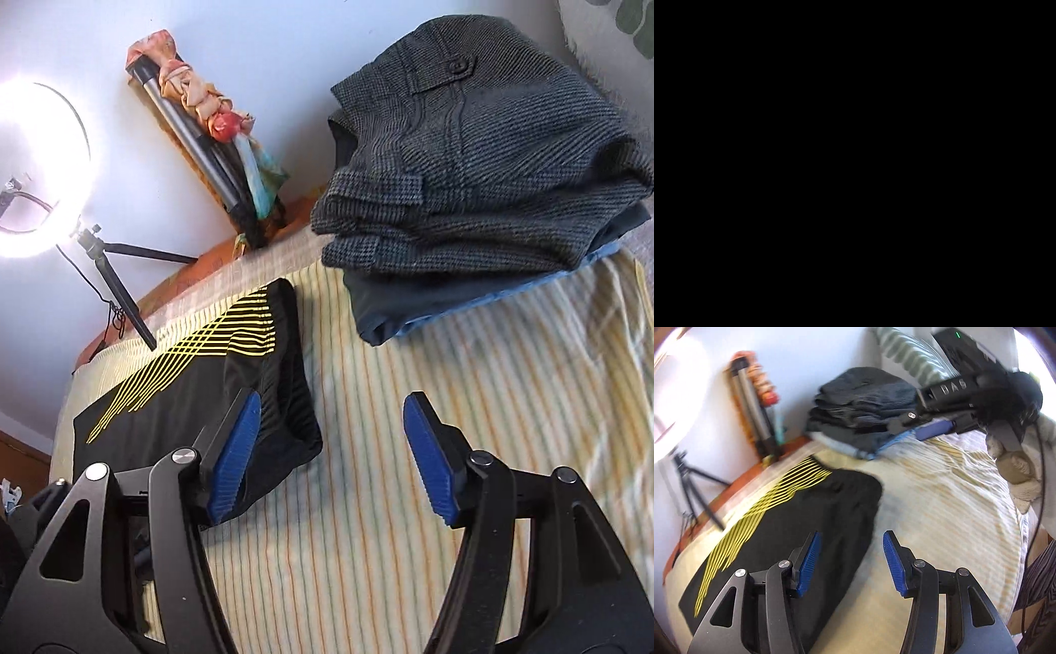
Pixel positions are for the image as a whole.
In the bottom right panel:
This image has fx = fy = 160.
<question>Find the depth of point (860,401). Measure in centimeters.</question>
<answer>25.0 cm</answer>
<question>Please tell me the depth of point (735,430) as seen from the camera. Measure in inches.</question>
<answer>11.9 in</answer>
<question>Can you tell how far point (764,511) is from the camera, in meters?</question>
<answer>0.246 m</answer>
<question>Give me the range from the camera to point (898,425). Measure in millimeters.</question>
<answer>156 mm</answer>
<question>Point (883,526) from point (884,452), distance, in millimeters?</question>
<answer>172 mm</answer>
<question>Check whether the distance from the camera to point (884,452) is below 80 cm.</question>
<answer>Yes</answer>
